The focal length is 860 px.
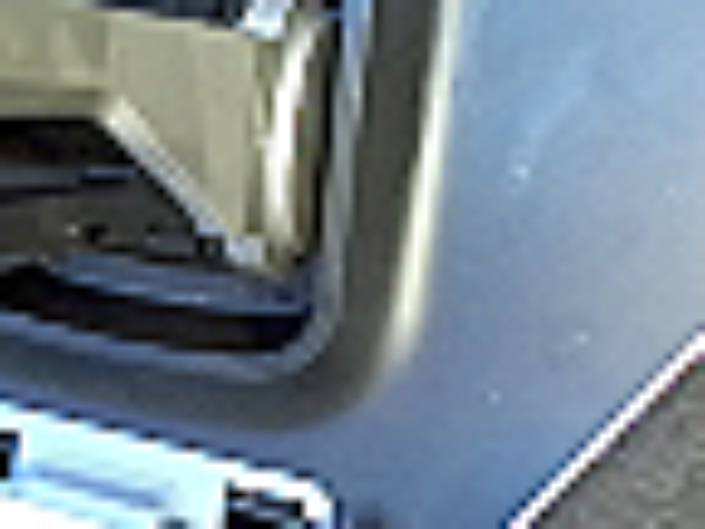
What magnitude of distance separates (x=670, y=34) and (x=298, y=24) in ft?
0.51

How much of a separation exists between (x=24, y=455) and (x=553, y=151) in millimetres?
305

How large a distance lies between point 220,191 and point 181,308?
0.515 feet

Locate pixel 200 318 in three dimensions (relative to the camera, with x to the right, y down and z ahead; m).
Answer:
(-0.078, 0.028, 0.435)

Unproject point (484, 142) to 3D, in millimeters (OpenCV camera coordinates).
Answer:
(56, -54, 394)

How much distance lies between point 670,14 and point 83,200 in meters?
0.26

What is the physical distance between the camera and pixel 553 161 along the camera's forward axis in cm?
39.1

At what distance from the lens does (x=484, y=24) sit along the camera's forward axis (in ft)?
1.28

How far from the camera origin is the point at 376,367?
406 millimetres

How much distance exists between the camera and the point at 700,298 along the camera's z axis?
15.13 inches

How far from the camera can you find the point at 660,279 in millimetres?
386

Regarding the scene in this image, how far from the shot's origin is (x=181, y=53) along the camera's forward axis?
272mm

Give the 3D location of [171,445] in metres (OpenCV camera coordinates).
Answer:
(-0.092, 0.092, 0.428)

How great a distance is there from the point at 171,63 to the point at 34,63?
69 mm

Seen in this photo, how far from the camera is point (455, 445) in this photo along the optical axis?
0.40 m

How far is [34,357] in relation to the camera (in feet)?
1.44

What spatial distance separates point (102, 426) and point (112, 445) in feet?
0.04

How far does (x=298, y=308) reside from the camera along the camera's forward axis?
43.9cm
